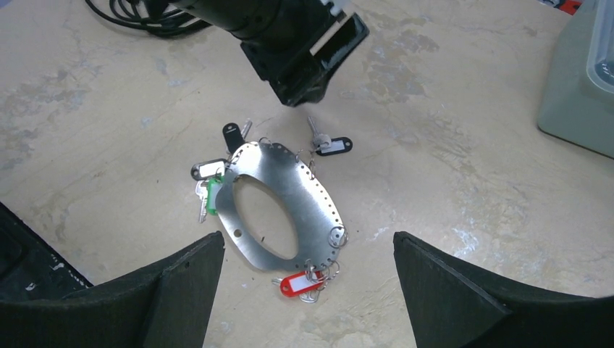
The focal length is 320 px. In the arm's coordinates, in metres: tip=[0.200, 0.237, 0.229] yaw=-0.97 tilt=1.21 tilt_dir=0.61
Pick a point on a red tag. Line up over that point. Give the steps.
Red tag: pixel (295, 286)
Where the gripper would land: (314, 277)
Gap right in the picture ≈ -0.021 m
Gap up in the picture ≈ -0.009 m
Picture right, in the arm's axes = (cos(yaw), sin(yaw)) = (cos(-0.97), sin(-0.97)) = (0.565, -0.825)
Picture up, in the arm's axes = (-sin(yaw), cos(yaw)) = (0.825, 0.565)
Move = gap right * picture right + gap up * picture up = -0.021 * (0.565, -0.825) + (-0.009) * (0.825, 0.565) = (-0.019, 0.012) m
Target = tip + move = (0.200, 0.237) + (-0.019, 0.012) = (0.181, 0.249) m
Length of the move = sqrt((-0.019)^2 + 0.012^2) = 0.022 m
Lined up before the move (within 0.02 m)? 0.022 >= 0.02, so no
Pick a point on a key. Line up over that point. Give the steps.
Key: pixel (201, 185)
Where the gripper would land: (314, 277)
Gap right in the picture ≈ -0.138 m
Gap up in the picture ≈ 0.109 m
Picture right, in the arm's axes = (cos(yaw), sin(yaw)) = (cos(-0.97), sin(-0.97)) = (0.565, -0.825)
Picture up, in the arm's axes = (-sin(yaw), cos(yaw)) = (0.825, 0.565)
Move = gap right * picture right + gap up * picture up = -0.138 * (0.565, -0.825) + 0.109 * (0.825, 0.565) = (0.012, 0.175) m
Target = tip + move = (0.200, 0.237) + (0.012, 0.175) = (0.212, 0.412) m
Length of the move = sqrt(0.012^2 + 0.175^2) = 0.175 m
Lined up before the move (within 0.02 m)? 0.175 >= 0.02, so no
